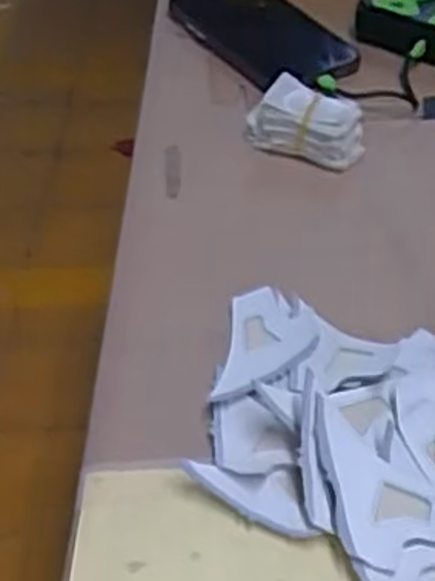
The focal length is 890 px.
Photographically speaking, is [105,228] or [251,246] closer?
[251,246]

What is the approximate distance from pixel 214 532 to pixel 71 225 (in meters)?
1.365

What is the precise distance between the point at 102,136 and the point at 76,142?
53 millimetres

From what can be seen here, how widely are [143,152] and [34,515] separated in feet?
2.603

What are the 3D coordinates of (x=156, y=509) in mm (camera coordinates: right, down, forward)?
(-27, 97, 390)

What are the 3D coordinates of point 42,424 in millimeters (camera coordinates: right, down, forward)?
(-268, 208, 1373)

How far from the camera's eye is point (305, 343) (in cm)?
44.5

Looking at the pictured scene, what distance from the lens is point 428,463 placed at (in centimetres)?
38.3

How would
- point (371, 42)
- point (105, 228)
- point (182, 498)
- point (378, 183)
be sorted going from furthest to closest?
point (105, 228) → point (371, 42) → point (378, 183) → point (182, 498)

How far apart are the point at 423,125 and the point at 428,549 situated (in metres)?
0.328

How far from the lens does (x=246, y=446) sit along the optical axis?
41.1 cm

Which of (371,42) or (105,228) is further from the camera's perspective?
(105,228)

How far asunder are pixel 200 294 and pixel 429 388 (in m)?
0.201

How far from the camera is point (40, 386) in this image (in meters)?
1.418

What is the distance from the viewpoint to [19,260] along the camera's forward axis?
1.667 metres

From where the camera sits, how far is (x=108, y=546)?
0.375 metres

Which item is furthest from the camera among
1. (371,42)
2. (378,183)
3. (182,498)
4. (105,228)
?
(105,228)

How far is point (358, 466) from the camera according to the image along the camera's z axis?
0.378m

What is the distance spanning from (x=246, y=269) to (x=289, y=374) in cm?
14.7

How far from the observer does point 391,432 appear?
39.0cm

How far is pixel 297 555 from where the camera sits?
1.209 feet

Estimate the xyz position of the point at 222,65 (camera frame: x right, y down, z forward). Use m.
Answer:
(0.004, -0.160, 0.659)

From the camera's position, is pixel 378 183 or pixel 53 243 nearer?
pixel 378 183
